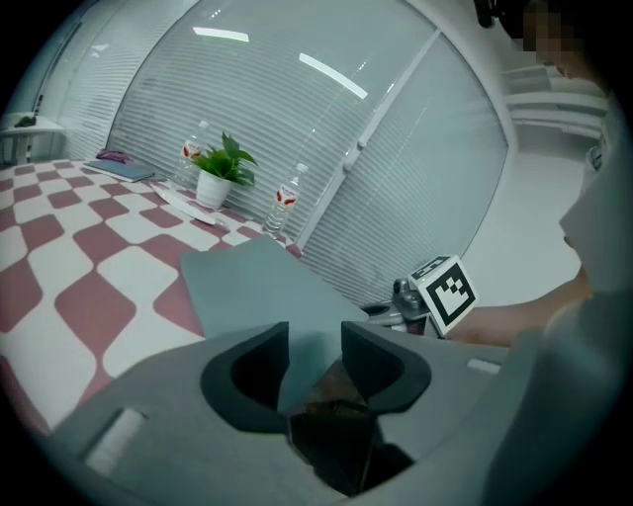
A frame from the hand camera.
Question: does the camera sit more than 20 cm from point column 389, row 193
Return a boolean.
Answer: True

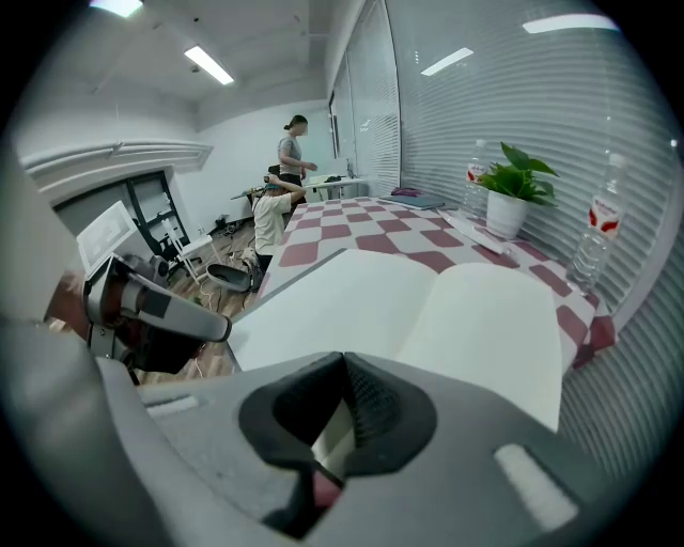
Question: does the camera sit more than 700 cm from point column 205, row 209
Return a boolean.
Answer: False

